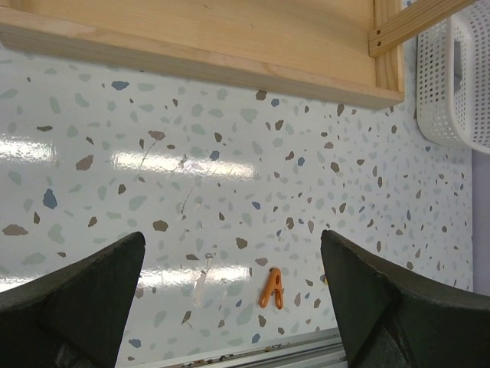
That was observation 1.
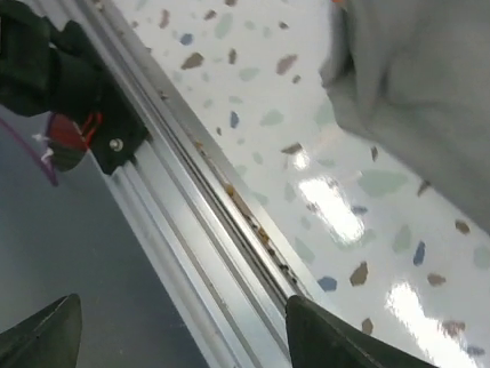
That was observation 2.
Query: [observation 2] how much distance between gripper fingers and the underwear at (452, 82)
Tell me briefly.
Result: About 265 millimetres straight-line.
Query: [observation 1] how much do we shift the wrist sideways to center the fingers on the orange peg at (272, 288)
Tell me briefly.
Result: Best guess: 41 millimetres right.
